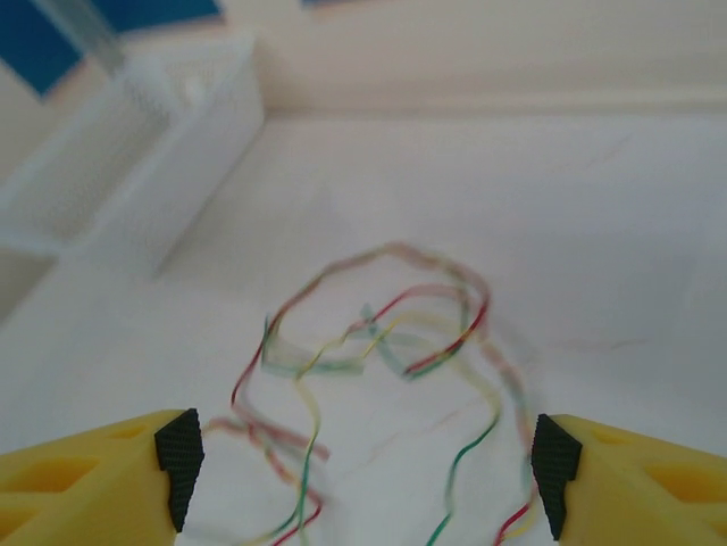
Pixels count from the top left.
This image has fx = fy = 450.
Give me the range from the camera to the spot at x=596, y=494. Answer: 71 mm, roughly.
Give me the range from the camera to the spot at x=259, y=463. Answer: 337 mm, roughly.
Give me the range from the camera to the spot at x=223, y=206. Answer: 544 mm, roughly.
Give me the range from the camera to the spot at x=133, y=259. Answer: 478 mm, roughly.
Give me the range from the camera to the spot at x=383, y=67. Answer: 510 mm, roughly.
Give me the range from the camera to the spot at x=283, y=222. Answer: 486 mm, roughly.
